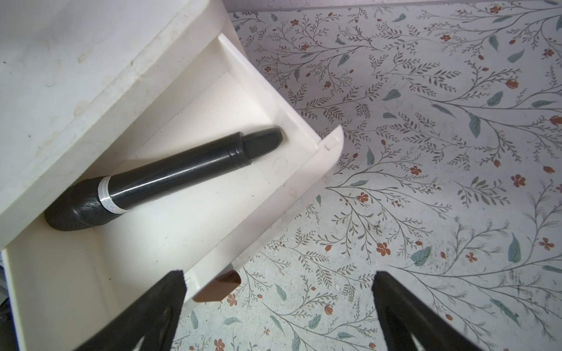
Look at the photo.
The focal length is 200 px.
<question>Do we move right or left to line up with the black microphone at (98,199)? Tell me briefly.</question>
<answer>The black microphone at (98,199)? left.</answer>
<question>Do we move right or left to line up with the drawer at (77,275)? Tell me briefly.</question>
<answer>The drawer at (77,275)? left.</answer>
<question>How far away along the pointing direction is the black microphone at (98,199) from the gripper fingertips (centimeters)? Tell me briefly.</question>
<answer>About 8.7 centimeters, forward only.</answer>
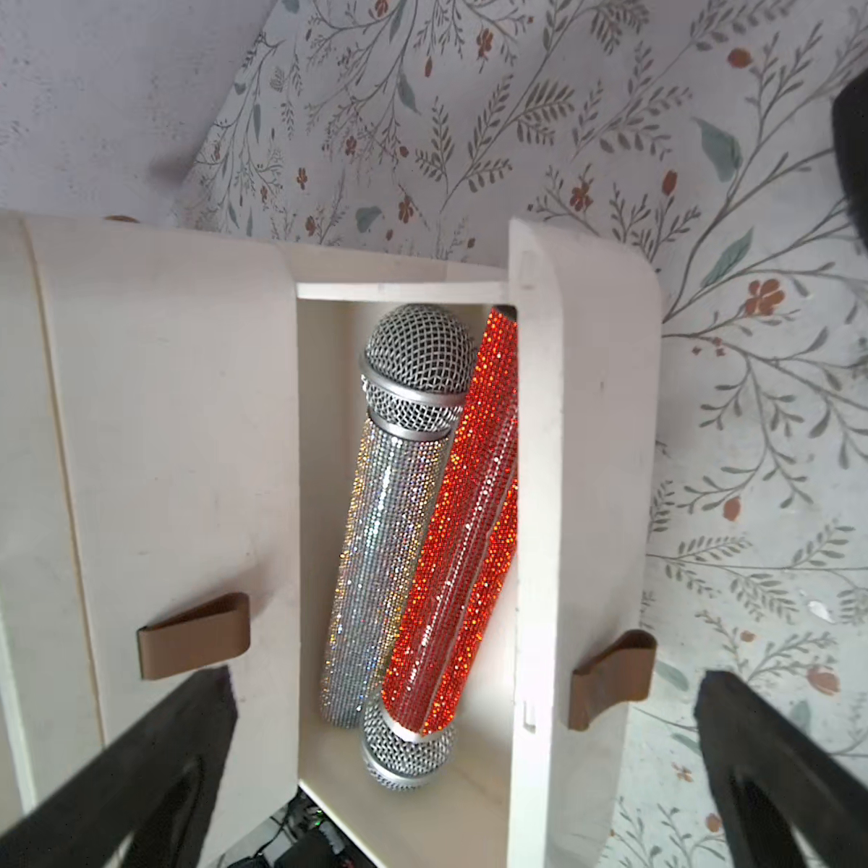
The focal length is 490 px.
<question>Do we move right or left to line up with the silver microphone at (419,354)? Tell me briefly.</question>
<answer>The silver microphone at (419,354)? left.</answer>
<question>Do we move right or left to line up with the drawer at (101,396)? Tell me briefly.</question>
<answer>The drawer at (101,396)? left.</answer>
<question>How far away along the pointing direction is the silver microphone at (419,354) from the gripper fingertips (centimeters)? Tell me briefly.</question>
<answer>About 12.1 centimeters, forward only.</answer>
